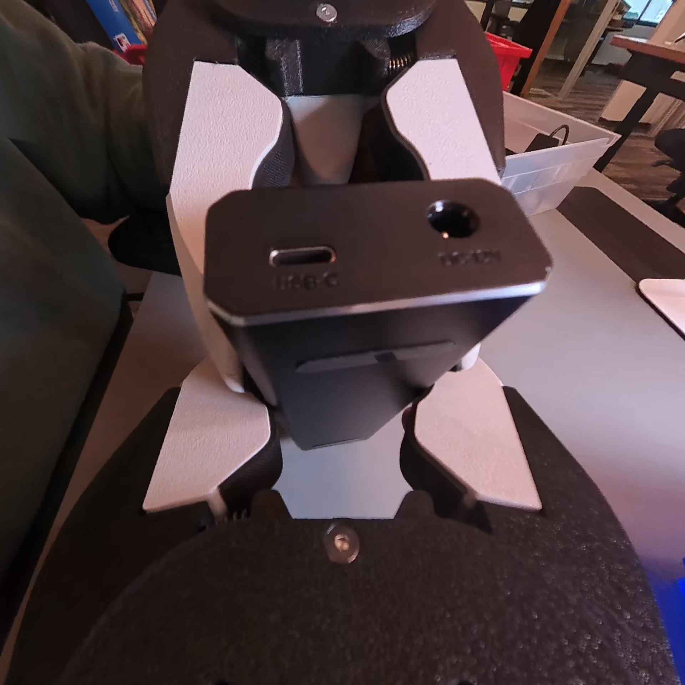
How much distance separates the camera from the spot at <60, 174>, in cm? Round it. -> Around 25 cm.
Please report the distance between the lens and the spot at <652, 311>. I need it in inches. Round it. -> Around 13 in.
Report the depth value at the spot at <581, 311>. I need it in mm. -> Around 313 mm.
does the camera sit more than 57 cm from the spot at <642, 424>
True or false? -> False.
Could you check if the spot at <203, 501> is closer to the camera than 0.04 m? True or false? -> False.
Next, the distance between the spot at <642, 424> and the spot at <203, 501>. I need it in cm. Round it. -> Around 33 cm.
